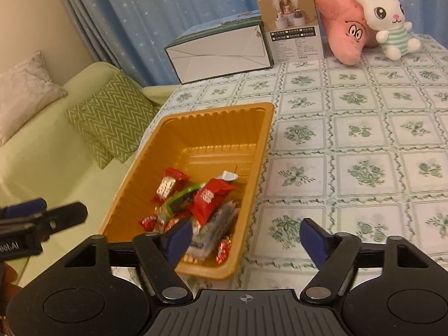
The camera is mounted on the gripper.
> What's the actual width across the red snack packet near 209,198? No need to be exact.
About 3cm.
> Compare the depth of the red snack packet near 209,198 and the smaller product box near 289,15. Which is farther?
The smaller product box.
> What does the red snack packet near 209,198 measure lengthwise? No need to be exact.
About 6cm.
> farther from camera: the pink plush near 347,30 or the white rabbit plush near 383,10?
The pink plush.
